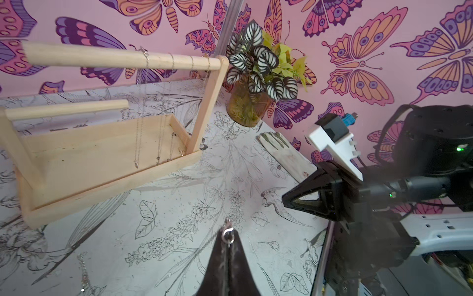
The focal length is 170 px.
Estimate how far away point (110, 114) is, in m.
0.44
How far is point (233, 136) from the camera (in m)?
0.58
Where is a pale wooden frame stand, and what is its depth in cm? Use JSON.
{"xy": [74, 167], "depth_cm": 31.9}
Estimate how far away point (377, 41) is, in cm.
48.0
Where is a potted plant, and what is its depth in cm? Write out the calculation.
Pixel: (263, 74)
Edges: (232, 35), (277, 100)
Size in the image = √((277 − 232)² + (100 − 35)²) = 79 px
Physical size ≈ 20.9 cm
Distance from the camera = focal length × physical size ÷ size in the image = 170 × 20.9 ÷ 79 = 45.0 cm
